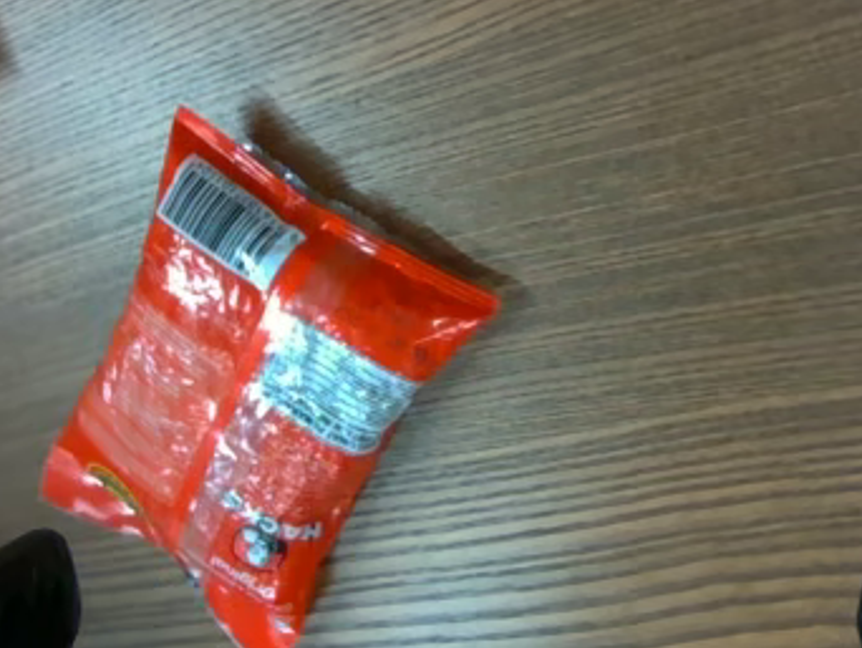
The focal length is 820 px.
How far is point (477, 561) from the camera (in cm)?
26.8
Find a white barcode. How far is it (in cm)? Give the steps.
Pixel: (220, 220)
Opposite edges: (206, 250), (246, 194)
Span in the image = sqrt((246 - 206)^2 + (250 - 194)^2) = 69 px
True span ≈ 2.0 cm
Depth = focal length * true span / span in the image = 820 * 2.0 / 69 = 23.8 cm
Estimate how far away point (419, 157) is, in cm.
24.4
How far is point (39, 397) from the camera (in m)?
0.31
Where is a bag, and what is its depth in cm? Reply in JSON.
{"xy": [288, 329], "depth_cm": 23.6}
